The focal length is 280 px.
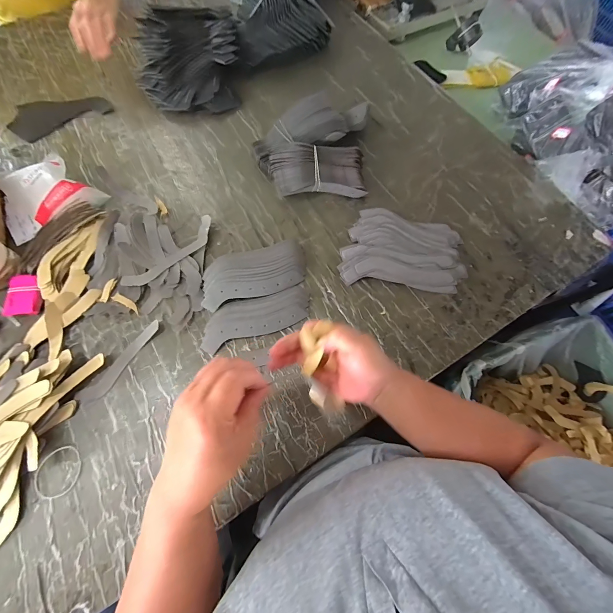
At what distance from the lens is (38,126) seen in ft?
1.93

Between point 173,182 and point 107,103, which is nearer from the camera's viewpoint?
point 173,182

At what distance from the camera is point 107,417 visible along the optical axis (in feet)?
1.29

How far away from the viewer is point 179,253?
0.48 metres

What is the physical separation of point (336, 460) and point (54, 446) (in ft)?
1.28

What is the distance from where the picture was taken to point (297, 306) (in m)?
0.45

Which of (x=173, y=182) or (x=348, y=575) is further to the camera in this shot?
(x=173, y=182)

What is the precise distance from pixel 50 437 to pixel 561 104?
1.06m

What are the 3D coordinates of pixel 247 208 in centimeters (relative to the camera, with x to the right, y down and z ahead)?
(-11.2, -18.5, 52.6)

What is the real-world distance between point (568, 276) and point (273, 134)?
0.57 m

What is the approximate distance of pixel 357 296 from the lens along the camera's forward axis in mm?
463

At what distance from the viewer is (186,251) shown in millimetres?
483

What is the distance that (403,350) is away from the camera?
1.414 ft

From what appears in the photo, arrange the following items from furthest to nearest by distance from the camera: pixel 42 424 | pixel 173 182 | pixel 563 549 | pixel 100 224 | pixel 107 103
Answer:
pixel 107 103 → pixel 173 182 → pixel 100 224 → pixel 42 424 → pixel 563 549

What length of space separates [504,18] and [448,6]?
578mm

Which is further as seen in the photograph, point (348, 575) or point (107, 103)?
point (107, 103)

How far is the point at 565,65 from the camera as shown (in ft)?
1.94

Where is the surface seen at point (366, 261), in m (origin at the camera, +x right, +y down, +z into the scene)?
(0.100, -0.075, 0.463)

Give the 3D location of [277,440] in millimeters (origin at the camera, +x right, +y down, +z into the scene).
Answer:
(-39, 185, 384)

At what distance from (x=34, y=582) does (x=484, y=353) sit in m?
0.74

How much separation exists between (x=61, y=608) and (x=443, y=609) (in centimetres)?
43.1

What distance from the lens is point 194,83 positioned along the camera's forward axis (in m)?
0.59

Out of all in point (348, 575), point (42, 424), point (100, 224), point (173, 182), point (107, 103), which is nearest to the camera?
point (348, 575)
